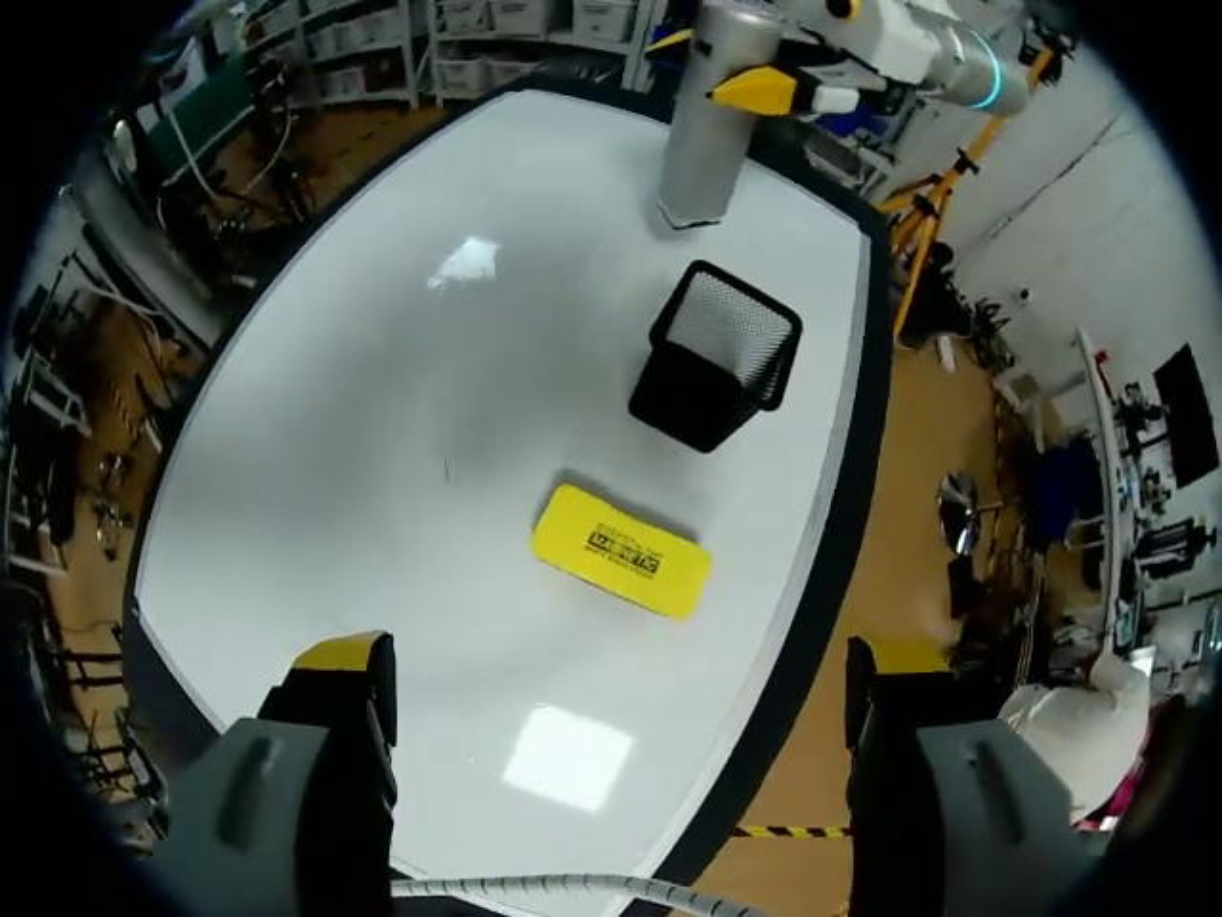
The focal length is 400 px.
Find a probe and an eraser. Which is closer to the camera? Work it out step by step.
Probe: pixel (705, 134), depth ≈ 18.5 cm
Eraser: pixel (621, 547), depth ≈ 24.2 cm
Depths: 18.5 < 24.2
Answer: probe
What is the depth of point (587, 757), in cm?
22.8
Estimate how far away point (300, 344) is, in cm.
26.7
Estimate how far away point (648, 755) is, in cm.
23.4
